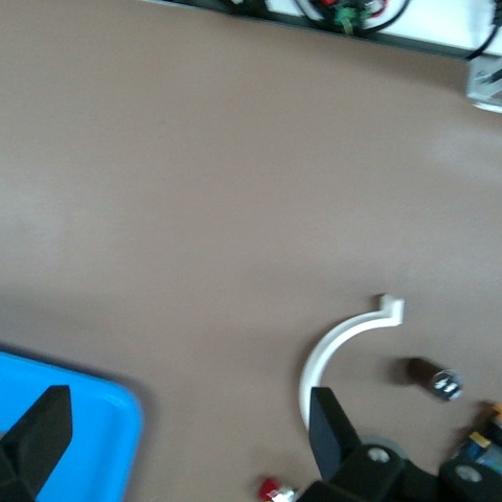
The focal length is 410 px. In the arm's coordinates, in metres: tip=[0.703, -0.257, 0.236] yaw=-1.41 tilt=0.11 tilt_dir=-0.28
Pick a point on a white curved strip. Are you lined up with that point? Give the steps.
White curved strip: at (390, 314)
Going straight down, the gripper lands at: (194, 320)
Gap right in the picture ≈ 0.189 m
Gap up in the picture ≈ 0.006 m
Picture right, in the arm's axes = (cos(yaw), sin(yaw)) = (cos(-1.41), sin(-1.41)) = (0.160, -0.987)
Picture up, in the arm's axes = (-sin(yaw), cos(yaw)) = (0.987, 0.160)
Move = gap right · picture right + gap up · picture up = 0.189 · (0.160, -0.987) + 0.006 · (0.987, 0.160) = (0.036, -0.186) m
New position = tip + move = (0.703, -0.257) + (0.036, -0.186) = (0.739, -0.443) m
Length of the move = √(0.036² + (-0.186)²) = 0.189 m
Lined up (within 0.02 m)? 0.189 ≥ 0.02, so no
